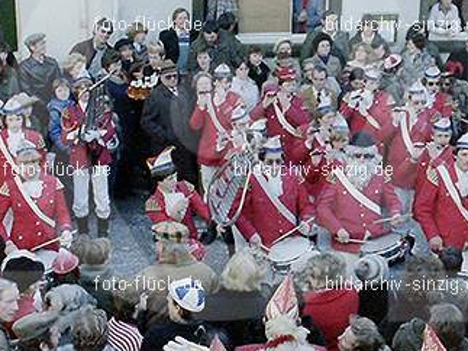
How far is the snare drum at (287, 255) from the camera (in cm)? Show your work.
Opposite edges: (270, 264), (309, 239)
Physical size ≈ 28.4 cm
Size in pixels = √((309 − 270)² + (264 − 239)²) = 46 px
Focal length ≈ 1020 px
Depth = focal length × physical size ÷ size in pixels = 1020 × 28.4 ÷ 46 = 629.7 cm
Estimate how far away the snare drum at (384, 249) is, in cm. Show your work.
Opposite edges: (359, 249), (408, 249)
Physical size ≈ 29.6 cm
Size in pixels = 408 − 359 = 49 px
Depth = focal length × physical size ÷ size in pixels = 1020 × 29.6 ÷ 49 = 616.2 cm
